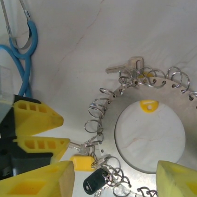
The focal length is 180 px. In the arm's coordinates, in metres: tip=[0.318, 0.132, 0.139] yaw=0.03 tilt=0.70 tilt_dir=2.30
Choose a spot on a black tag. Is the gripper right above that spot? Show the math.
Black tag: pixel (94, 181)
Going straight down, the gripper lands at: (168, 139)
Offset right in the image ≈ -0.094 m
Offset up in the image ≈ -0.060 m
Image right, in the arm's axes = (cos(yaw), sin(yaw)) = (cos(0.03), sin(0.03)) = (1.000, 0.030)
Image up, in the arm's axes = (-sin(yaw), cos(yaw)) = (-0.030, 1.000)
Move = offset right × image right + offset up × image up = -0.094 × (1.000, 0.030) + (-0.060) × (-0.030, 1.000) = (-0.092, -0.063) m
Target = tip + move = (0.318, 0.132) + (-0.092, -0.063) = (0.226, 0.069) m
Length of the move = √((-0.092)² + (-0.063)²) = 0.112 m
Lined up (within 0.02 m)? 0.112 ≥ 0.02, so no
